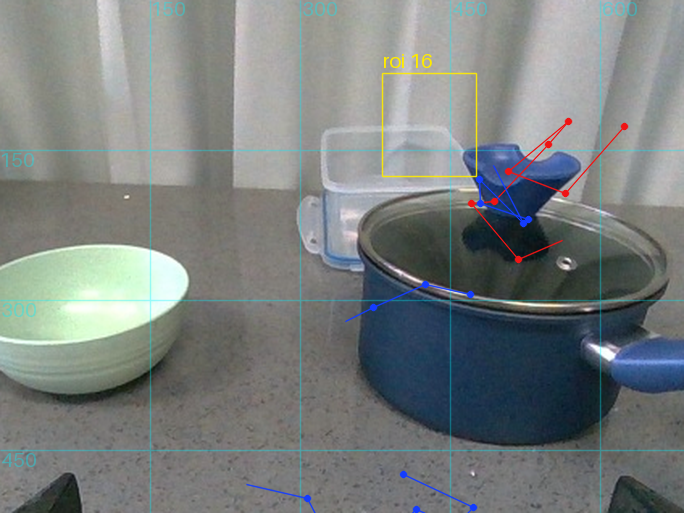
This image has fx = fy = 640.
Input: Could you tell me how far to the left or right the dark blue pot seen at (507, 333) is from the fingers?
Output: It's 9.7 cm right.
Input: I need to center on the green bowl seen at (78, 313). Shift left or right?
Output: Left, I think.
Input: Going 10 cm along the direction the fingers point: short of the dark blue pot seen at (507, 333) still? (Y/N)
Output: Y
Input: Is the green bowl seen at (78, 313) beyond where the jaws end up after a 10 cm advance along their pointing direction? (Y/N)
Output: Y
